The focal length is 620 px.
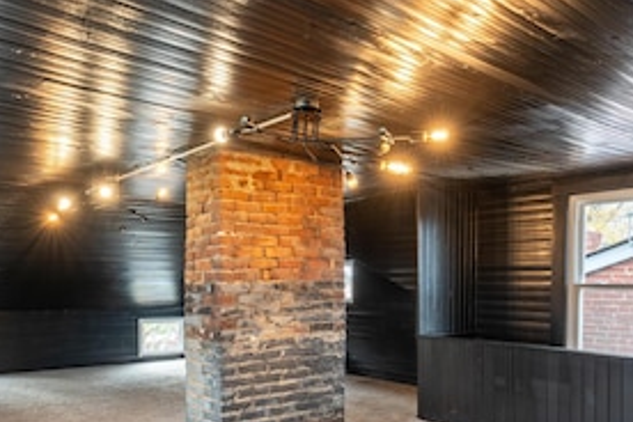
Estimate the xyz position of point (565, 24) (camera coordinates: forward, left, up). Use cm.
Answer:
(206, -76, 56)

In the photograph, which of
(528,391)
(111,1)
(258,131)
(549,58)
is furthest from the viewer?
(528,391)

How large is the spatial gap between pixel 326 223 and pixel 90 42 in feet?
7.24

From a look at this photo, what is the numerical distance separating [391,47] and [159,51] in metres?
0.88

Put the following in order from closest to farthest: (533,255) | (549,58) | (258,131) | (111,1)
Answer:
(111,1), (549,58), (258,131), (533,255)

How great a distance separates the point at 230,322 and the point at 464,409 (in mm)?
2309

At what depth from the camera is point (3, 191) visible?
5716 millimetres

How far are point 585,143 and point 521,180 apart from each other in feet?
4.69

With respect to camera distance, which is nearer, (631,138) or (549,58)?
(549,58)

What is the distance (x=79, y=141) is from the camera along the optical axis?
3.85 meters

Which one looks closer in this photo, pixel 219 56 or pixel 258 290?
pixel 219 56

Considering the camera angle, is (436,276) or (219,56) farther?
(436,276)

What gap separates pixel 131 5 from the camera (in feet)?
6.77

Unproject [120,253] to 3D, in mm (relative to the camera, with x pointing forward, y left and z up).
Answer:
(7602, 2467, -565)

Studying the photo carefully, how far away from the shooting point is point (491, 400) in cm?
474

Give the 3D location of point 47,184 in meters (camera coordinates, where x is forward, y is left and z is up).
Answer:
(5.59, 2.47, 0.21)

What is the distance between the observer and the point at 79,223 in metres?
6.78

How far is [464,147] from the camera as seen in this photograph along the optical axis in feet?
13.8

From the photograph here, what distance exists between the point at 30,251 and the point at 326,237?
438 cm

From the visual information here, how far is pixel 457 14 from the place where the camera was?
81.7 inches

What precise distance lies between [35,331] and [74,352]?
0.62 m

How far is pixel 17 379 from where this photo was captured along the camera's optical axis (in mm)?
7535

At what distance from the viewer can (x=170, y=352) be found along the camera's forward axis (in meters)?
9.43
